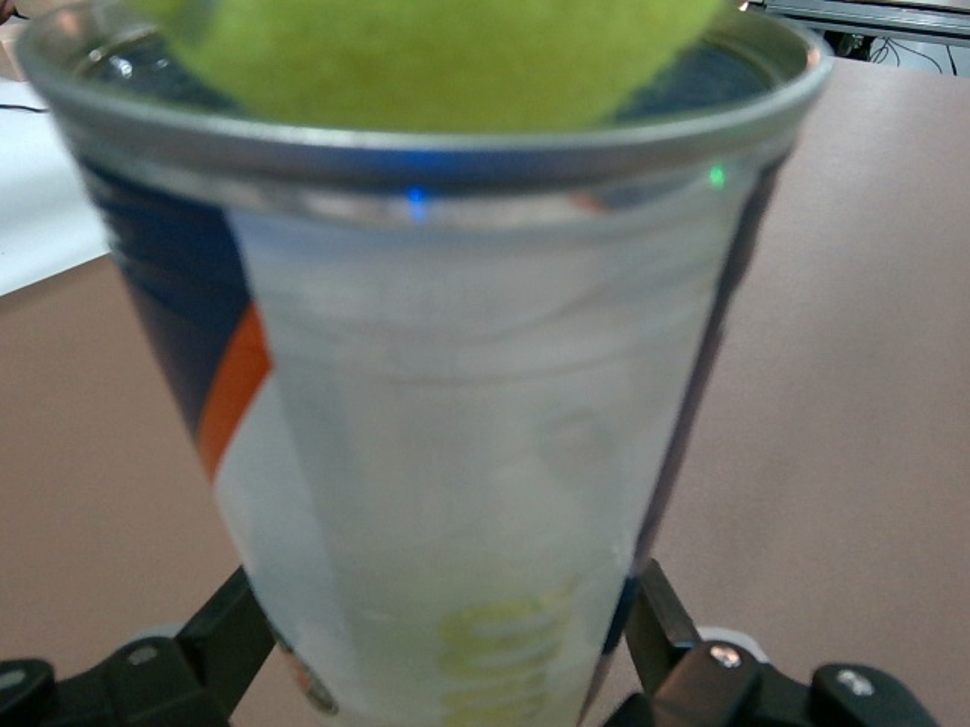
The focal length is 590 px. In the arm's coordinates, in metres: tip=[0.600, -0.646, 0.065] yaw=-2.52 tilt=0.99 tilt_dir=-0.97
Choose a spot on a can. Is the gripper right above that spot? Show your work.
Can: at (455, 456)
Going straight down, the gripper lands at: (452, 591)
Error right in the image ≈ 0.004 m
Error up in the image ≈ -0.017 m (measured parallel to the ground, though from here the point appears above the landing spot)
Image right, in the arm's axes = (cos(yaw), sin(yaw)) = (cos(-2.52), sin(-2.52)) = (-0.813, -0.582)
Image up, in the arm's axes = (-sin(yaw), cos(yaw)) = (0.582, -0.813)
Move = error right × image right + error up × image up = 0.004 × (-0.813, -0.582) + (-0.017) × (0.582, -0.813) = (-0.013, 0.011) m
Target = tip + move = (0.600, -0.646) + (-0.013, 0.011) = (0.587, -0.635) m
Length of the move = √((-0.013)² + 0.011²) = 0.017 m
Lined up (within 0.02 m)? 0.017 < 0.02, so yes
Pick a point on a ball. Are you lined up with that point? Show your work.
Ball: at (441, 53)
Going straight down, the gripper lands at: (452, 591)
Error right in the image ≈ -0.006 m
Error up in the image ≈ 0.130 m
Image right, in the arm's axes = (cos(yaw), sin(yaw)) = (cos(-2.52), sin(-2.52)) = (-0.813, -0.582)
Image up, in the arm's axes = (-sin(yaw), cos(yaw)) = (0.582, -0.813)
Move = error right × image right + error up × image up = -0.006 × (-0.813, -0.582) + 0.130 × (0.582, -0.813) = (0.081, -0.102) m
Target = tip + move = (0.600, -0.646) + (0.081, -0.102) = (0.681, -0.748) m
Length of the move = √(0.081² + (-0.102)²) = 0.130 m
Lined up (within 0.02 m)? 0.130 ≥ 0.02, so no
